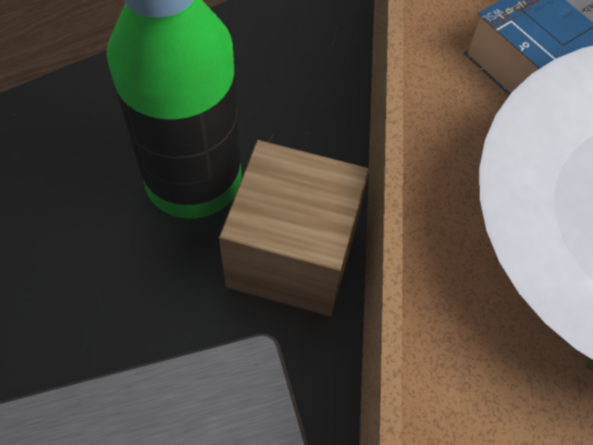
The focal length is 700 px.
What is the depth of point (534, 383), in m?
0.355
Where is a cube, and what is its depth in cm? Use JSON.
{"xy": [292, 226], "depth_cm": 33.1}
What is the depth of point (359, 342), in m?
0.366
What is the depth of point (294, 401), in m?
0.339
